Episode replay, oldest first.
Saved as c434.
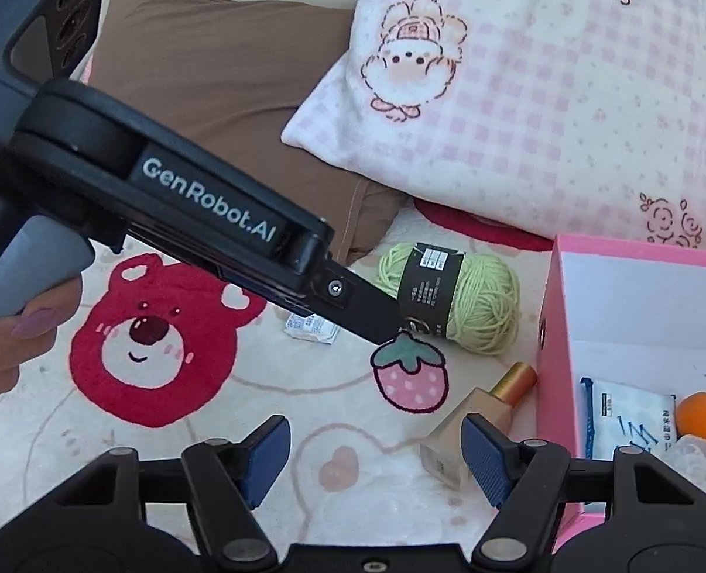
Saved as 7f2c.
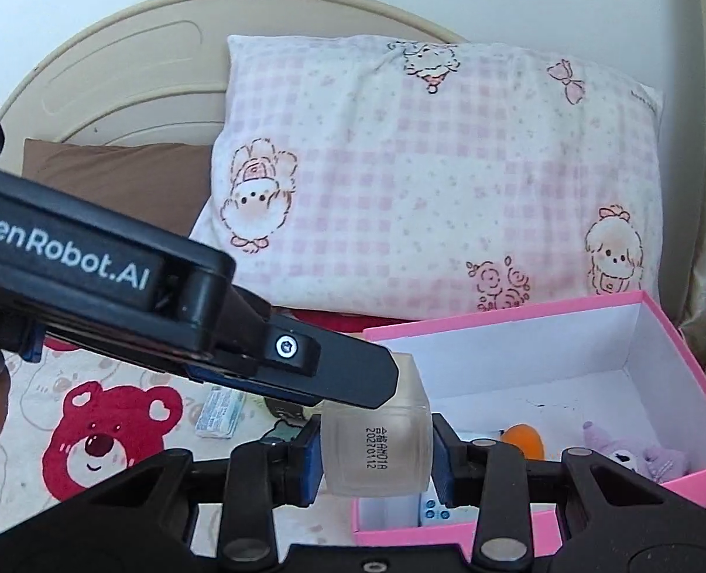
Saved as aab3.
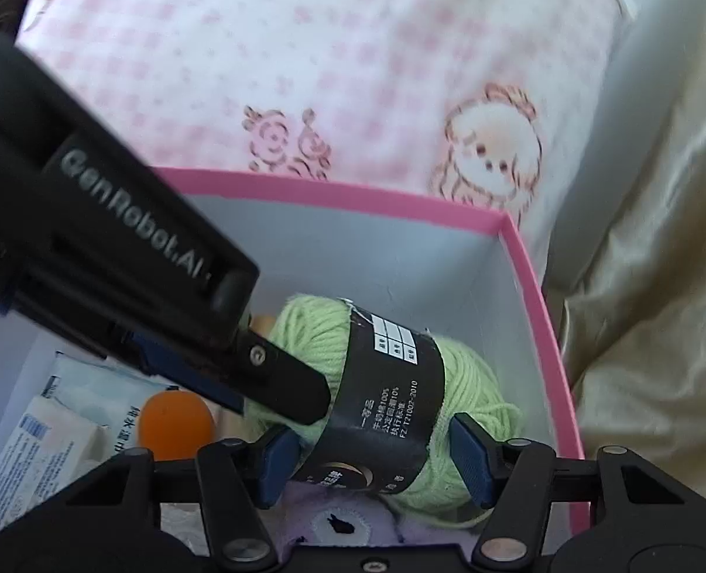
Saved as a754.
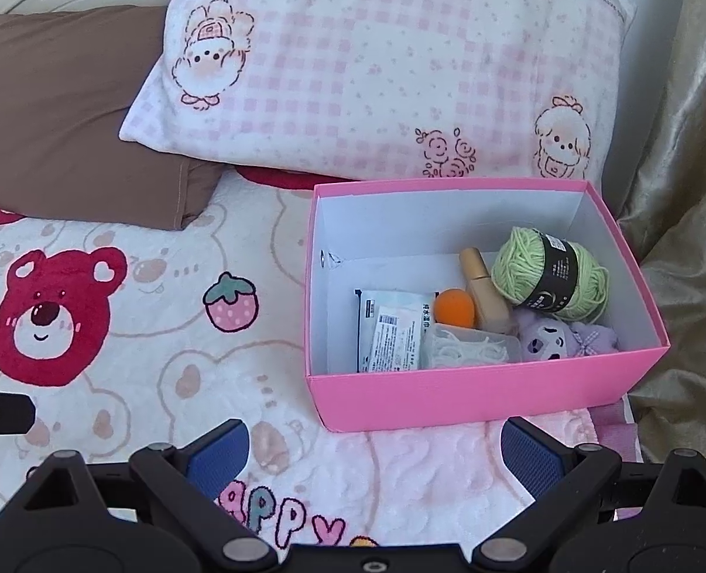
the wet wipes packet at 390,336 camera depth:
37.2 cm
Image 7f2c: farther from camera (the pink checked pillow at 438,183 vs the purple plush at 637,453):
The pink checked pillow
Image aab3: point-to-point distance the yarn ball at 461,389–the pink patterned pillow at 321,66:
26.5 cm
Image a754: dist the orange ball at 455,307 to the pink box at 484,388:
11.4 cm
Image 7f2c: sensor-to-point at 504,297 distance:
50.4 cm
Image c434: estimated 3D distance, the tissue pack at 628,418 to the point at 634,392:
2.7 cm
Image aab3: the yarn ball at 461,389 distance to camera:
16.5 cm
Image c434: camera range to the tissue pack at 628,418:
25.3 cm
